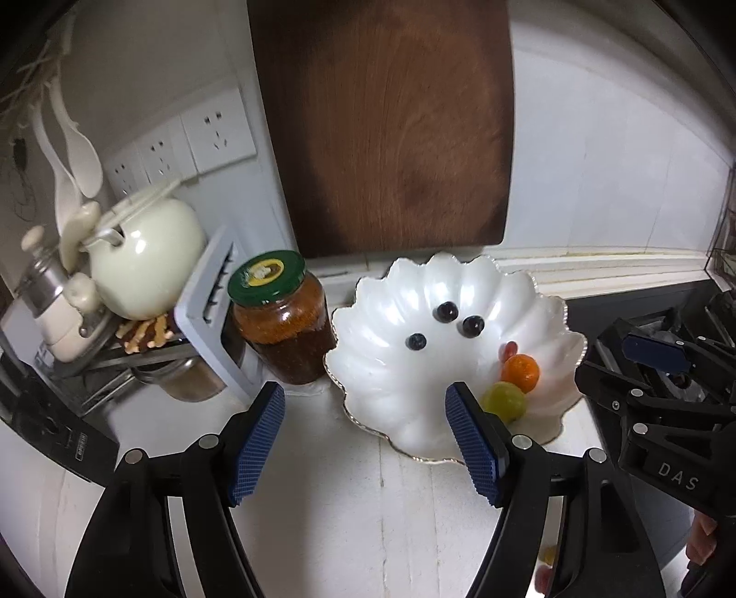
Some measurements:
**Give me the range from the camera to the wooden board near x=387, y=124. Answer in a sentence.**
From the viewpoint of this photo, the wooden board near x=387, y=124 is 24 cm away.

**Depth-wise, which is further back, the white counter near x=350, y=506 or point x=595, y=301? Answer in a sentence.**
Looking at the white counter near x=350, y=506 and point x=595, y=301, the one further back is point x=595, y=301.

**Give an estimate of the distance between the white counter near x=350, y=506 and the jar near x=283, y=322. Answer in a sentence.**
The Euclidean distance from the white counter near x=350, y=506 to the jar near x=283, y=322 measures 19 cm.

